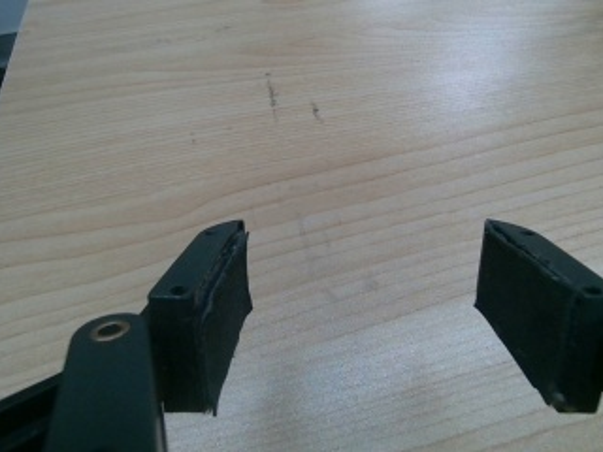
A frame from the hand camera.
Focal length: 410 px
### What's the range from the camera to point (x=472, y=177)? Measure in centimetres.
Point (x=472, y=177) sits about 18.0cm away.

### What's the length of the vector from point (x=472, y=177) to point (x=296, y=356)? Measure in centimetres.
Approximately 11.0cm.

### Along the viewing direction, how far away is point (x=379, y=379)? Measure in centimetres.
It's about 13.5cm away.

### Could you tell me how far apart point (x=375, y=368) and point (x=379, y=379) really are? Measure in centimetres.
That's roughly 0.4cm.

### Who's farther from the camera here, point (x=375, y=368) or point (x=573, y=55)?
Point (x=573, y=55) sits farther back.

